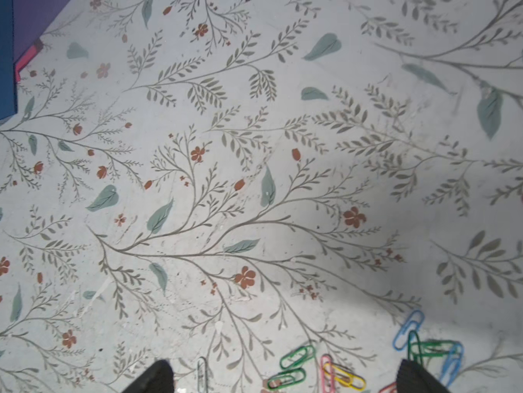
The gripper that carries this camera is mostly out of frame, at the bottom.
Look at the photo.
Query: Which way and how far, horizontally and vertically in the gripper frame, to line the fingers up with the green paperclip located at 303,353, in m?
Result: The alignment correction needed for the green paperclip located at 303,353 in the tool frame is 0.01m right and 0.06m down.
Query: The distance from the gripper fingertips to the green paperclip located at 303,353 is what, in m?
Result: The fingertips are 0.09m from the green paperclip located at 303,353.
